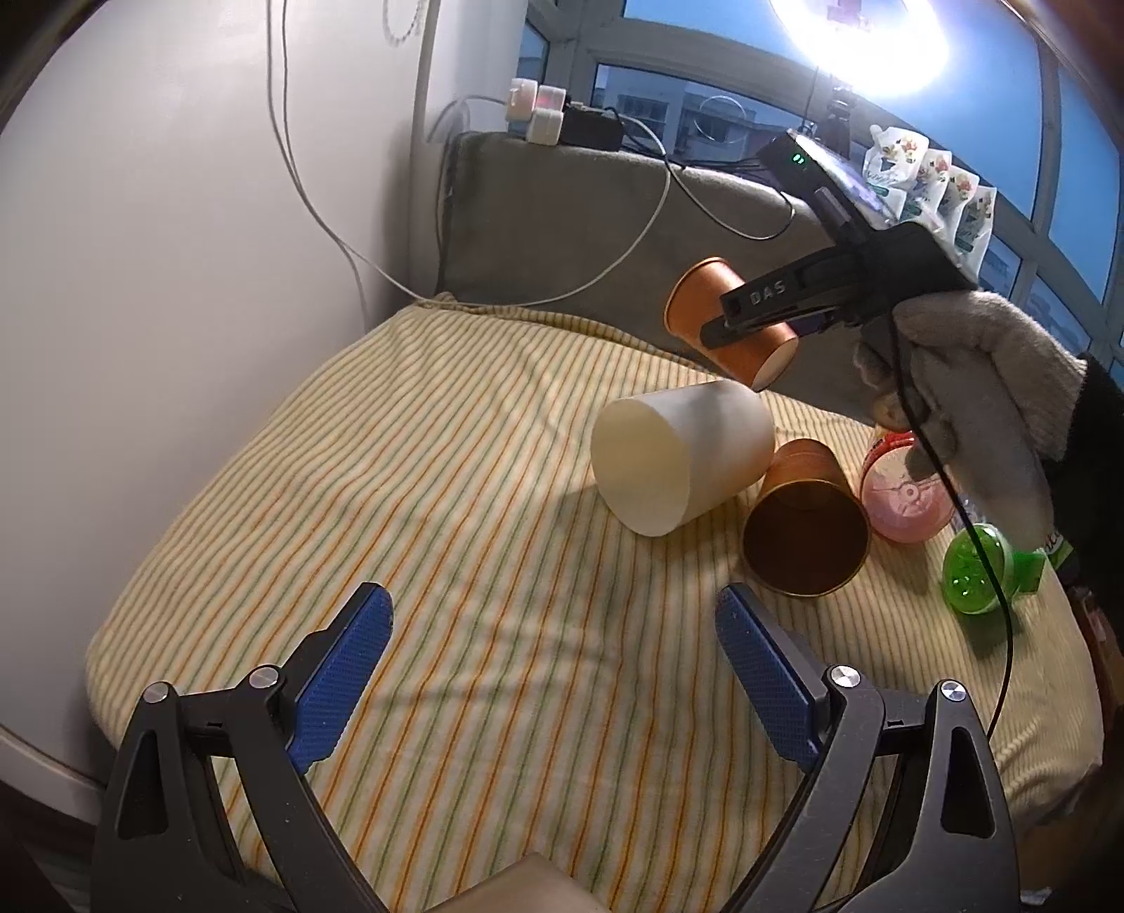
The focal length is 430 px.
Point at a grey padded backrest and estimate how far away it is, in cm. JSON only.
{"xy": [598, 225], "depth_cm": 39.4}
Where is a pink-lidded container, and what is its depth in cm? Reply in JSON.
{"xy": [907, 492], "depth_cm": 22.9}
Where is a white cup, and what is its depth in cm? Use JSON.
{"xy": [675, 461], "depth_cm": 19.5}
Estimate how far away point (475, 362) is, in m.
0.351
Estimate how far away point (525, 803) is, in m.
0.121
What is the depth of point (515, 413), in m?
0.304
